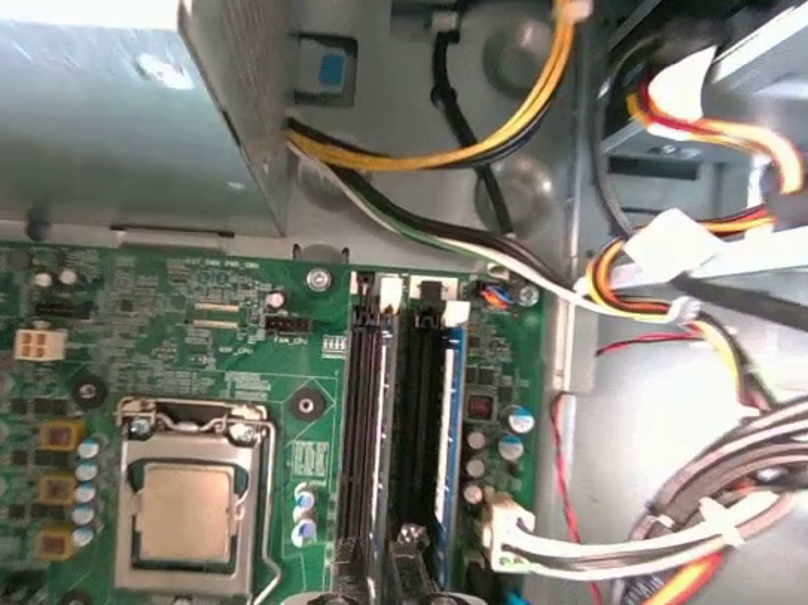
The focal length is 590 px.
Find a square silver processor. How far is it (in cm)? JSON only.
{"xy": [185, 500], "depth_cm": 19.8}
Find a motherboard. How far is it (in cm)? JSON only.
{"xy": [122, 440], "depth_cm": 20.1}
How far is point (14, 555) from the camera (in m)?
0.20
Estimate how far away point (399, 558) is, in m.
0.13
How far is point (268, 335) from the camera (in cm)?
20.4
